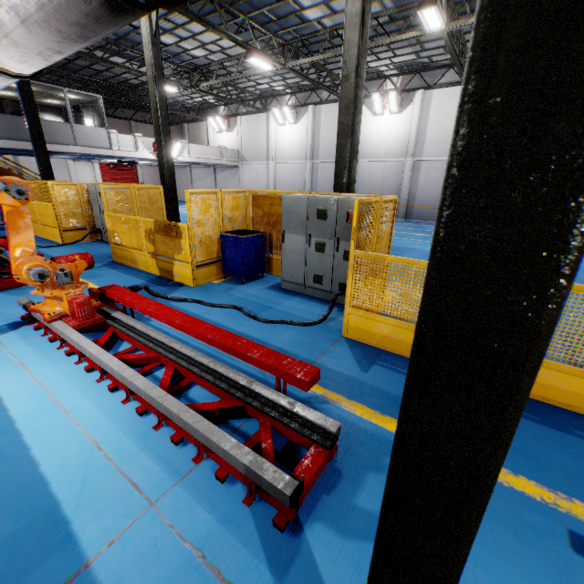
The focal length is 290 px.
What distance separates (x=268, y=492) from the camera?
220 centimetres

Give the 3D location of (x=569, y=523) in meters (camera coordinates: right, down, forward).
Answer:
(2.19, 1.82, 2.30)

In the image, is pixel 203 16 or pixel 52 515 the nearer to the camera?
pixel 52 515

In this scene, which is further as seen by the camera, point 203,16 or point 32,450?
point 203,16

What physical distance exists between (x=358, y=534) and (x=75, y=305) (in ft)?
15.0

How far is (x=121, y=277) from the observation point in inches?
302

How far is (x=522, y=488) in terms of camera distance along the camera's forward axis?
2.55 m

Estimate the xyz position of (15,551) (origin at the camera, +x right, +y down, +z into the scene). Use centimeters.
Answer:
(-194, 182, 204)

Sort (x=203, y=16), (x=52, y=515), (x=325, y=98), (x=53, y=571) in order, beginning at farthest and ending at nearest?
(x=325, y=98) → (x=203, y=16) → (x=52, y=515) → (x=53, y=571)

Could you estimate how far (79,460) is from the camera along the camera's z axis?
2.71m

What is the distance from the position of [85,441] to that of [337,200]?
5235mm

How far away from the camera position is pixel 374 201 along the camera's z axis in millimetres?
4789

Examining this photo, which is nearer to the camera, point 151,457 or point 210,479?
point 210,479

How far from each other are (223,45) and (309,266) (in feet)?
52.5

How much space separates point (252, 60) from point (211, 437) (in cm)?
1638

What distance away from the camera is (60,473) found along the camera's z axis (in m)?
2.59

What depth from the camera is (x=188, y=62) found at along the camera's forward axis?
17.8 m

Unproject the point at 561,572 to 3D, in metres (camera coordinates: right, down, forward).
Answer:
(1.85, 1.92, 2.00)

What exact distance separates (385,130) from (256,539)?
2326 cm

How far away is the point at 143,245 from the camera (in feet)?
26.1

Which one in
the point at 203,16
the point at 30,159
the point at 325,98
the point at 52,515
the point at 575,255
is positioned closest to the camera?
the point at 575,255

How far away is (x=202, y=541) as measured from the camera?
2.12 m

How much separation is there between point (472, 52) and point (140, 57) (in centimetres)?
2341
